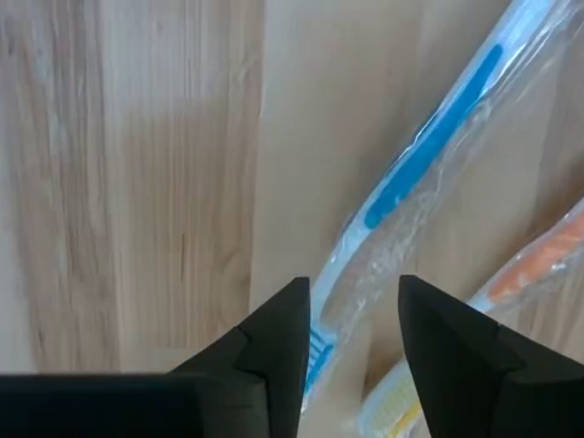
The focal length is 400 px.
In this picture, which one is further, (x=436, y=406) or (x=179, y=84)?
(x=179, y=84)

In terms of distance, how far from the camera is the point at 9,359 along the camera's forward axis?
0.136 metres

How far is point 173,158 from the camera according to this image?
0.118m

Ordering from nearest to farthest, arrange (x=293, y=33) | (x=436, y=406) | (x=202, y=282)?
1. (x=436, y=406)
2. (x=293, y=33)
3. (x=202, y=282)

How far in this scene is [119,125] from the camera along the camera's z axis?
4.52 inches

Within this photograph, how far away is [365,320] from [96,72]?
11.0 centimetres

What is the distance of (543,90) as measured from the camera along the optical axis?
112mm

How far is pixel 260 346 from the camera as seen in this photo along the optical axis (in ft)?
0.217

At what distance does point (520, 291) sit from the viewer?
13.1 cm

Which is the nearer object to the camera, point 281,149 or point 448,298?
point 448,298

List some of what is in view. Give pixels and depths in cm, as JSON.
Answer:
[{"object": "wrapped blue-handled toothbrush", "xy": [419, 194], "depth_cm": 12.1}, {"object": "orange-handled toothbrush", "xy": [563, 237], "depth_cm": 12.4}]

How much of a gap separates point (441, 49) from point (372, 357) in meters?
0.103

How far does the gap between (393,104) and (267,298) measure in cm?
7.3

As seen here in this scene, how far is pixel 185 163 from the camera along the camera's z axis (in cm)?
11.8

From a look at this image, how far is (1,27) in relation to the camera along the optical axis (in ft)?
0.353

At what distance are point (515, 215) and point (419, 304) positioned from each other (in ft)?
0.202

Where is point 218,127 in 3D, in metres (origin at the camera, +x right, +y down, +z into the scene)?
(-0.021, -0.026, 0.115)

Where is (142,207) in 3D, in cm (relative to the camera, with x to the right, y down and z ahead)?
(-4.4, -0.3, 12.2)
